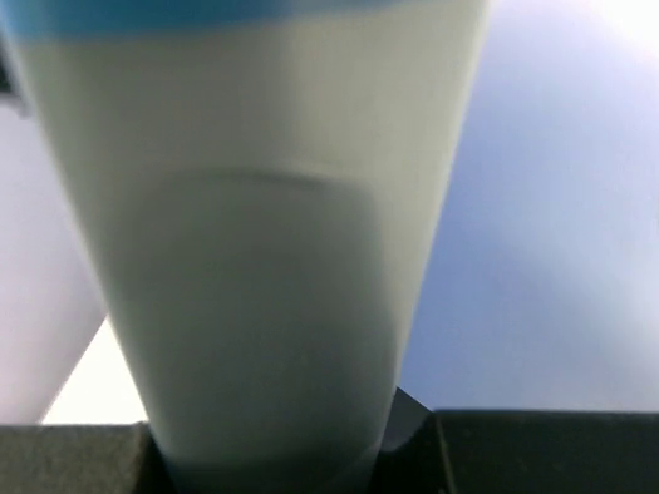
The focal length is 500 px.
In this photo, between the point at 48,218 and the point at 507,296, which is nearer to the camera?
the point at 507,296

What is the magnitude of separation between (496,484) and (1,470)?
1.27 inches

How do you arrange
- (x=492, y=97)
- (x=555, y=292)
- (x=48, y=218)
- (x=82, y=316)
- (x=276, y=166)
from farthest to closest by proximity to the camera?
(x=82, y=316) → (x=48, y=218) → (x=492, y=97) → (x=555, y=292) → (x=276, y=166)

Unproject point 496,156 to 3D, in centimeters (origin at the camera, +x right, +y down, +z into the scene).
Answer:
(7.7, -4.2, 23.2)

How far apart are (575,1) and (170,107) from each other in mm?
254

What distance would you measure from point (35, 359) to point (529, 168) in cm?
45.0

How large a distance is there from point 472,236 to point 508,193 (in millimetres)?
24

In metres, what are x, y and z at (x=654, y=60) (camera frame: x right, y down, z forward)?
(0.130, -0.074, 0.204)

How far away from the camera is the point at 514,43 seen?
24.9 centimetres

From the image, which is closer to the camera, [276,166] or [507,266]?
[276,166]

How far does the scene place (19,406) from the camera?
1.524 ft

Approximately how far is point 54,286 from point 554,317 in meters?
0.40

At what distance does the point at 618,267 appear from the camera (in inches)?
7.22

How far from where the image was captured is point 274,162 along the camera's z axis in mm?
46

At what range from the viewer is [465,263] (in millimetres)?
221

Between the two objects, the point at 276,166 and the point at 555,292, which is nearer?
the point at 276,166

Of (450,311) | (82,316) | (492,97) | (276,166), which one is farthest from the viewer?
(82,316)

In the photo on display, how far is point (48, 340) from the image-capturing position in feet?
1.45

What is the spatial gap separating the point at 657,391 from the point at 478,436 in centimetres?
16.5

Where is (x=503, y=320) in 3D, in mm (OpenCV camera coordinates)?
(70, 30, 201)

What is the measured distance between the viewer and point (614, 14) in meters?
0.22

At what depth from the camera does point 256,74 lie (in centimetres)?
4.3

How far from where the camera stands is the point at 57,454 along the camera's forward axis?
3.2 cm
